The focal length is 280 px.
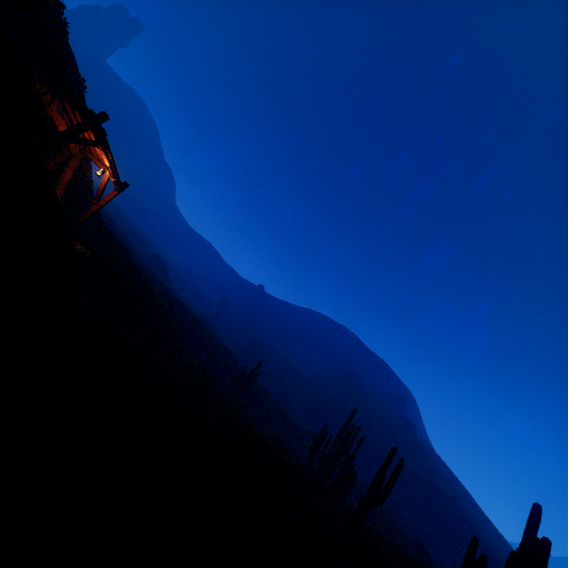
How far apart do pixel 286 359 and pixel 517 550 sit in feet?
199

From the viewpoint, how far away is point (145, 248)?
6362cm

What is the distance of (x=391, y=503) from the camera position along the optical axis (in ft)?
126

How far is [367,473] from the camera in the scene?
4281cm

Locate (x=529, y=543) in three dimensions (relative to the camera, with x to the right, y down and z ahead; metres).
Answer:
(5.85, 6.18, 6.77)

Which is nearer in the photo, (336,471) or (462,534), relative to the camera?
(336,471)

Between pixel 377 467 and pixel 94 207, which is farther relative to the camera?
pixel 377 467

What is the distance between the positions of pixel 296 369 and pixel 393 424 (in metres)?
22.7

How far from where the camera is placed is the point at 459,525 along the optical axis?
40344 millimetres

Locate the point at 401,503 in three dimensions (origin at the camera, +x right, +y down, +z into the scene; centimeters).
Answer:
(1637, 3057, 3953)

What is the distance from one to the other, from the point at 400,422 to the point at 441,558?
28962mm

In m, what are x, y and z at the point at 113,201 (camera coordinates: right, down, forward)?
(-45.12, -21.68, 75.00)

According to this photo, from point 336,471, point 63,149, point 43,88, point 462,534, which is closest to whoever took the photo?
point 43,88

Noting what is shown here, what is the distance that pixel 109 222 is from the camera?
140ft

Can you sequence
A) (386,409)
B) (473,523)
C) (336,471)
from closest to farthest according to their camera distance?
(336,471)
(473,523)
(386,409)

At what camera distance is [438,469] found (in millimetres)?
54500

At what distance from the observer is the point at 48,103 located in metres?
10.3

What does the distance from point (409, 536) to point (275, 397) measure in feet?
83.8

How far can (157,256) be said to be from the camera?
58719mm

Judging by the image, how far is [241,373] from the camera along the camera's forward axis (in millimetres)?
25141

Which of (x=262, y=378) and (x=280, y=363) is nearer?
(x=262, y=378)

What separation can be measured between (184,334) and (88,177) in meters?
15.9

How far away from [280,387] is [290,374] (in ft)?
24.1
